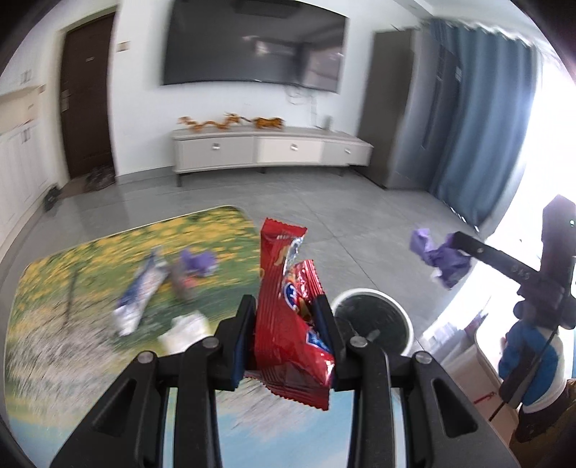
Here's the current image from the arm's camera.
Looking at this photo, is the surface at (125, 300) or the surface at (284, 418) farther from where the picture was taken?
surface at (125, 300)

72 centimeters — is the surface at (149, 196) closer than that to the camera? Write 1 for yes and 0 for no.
0

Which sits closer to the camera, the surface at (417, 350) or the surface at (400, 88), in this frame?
surface at (417, 350)

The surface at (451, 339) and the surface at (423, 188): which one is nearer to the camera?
surface at (451, 339)

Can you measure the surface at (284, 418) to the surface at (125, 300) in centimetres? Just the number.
22.8

